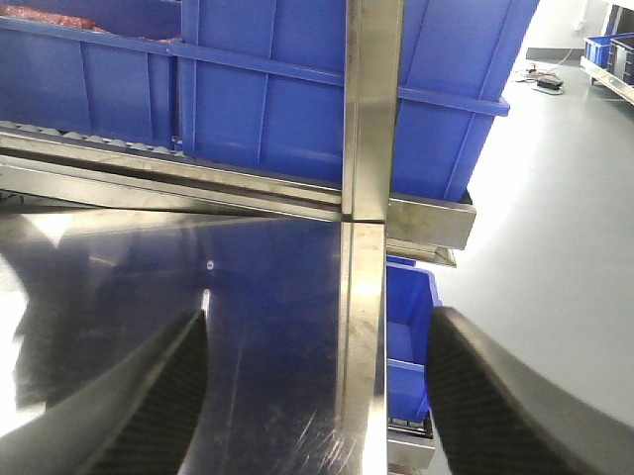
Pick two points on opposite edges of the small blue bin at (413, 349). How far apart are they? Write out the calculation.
Real size ≈ 40.3 cm
Endpoints: (413, 267), (413, 421)
Apparent size = 421 − 267 = 154 px
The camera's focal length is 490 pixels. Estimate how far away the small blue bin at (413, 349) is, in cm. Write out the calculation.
Depth = focal length × real size / apparent size = 490 × 40.3 / 154 = 128.2 cm
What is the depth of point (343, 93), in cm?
68.7
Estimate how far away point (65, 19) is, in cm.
97.4
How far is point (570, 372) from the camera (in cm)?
158.9
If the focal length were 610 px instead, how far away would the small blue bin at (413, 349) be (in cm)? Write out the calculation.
Depth = focal length × real size / apparent size = 610 × 40.3 / 154 = 159.6 cm
